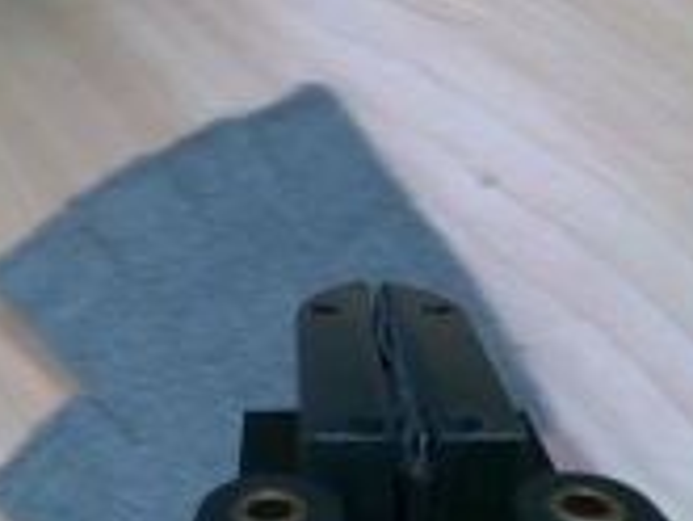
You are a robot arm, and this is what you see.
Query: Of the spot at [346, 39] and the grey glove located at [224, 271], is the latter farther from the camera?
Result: nope
